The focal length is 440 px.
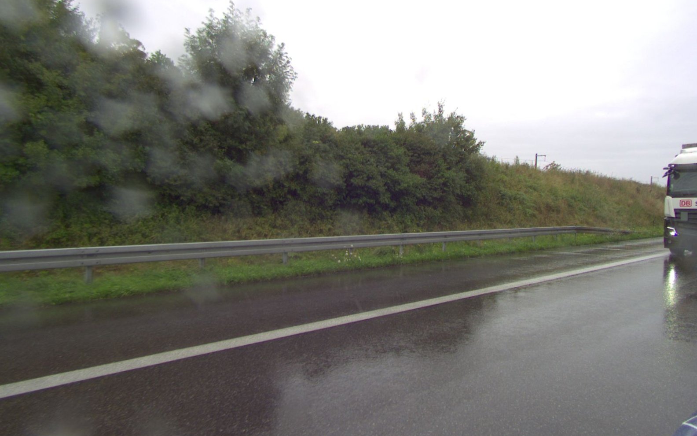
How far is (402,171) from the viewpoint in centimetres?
1719

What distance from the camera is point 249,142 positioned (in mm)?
13547

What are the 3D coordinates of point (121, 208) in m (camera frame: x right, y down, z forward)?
(-6.08, -0.24, 11.65)

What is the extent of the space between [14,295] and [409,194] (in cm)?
1361

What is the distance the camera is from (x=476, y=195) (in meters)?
21.0

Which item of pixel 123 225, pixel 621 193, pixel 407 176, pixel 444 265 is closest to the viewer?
pixel 123 225

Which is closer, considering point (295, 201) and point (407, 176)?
point (295, 201)

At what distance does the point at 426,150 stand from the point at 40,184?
14.4 metres

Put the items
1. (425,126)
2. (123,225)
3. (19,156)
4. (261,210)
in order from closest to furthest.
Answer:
(19,156)
(123,225)
(261,210)
(425,126)

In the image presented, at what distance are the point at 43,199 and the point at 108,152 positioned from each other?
1.81 metres

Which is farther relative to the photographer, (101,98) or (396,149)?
(396,149)

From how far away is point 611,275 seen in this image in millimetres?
9992

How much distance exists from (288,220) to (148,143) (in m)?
4.73

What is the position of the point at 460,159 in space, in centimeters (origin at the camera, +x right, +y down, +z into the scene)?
(543, -274, 2109)

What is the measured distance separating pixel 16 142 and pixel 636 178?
52.7m

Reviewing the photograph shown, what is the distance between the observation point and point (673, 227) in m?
15.3

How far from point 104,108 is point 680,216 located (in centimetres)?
1838

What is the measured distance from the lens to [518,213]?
77.0 ft

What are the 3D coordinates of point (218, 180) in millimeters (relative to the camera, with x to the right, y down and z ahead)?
(-4078, -1138, 13599)

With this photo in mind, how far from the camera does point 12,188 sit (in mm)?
10065

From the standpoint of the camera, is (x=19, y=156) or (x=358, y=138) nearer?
(x=19, y=156)

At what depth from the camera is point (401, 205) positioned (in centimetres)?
1798

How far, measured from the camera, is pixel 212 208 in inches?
524
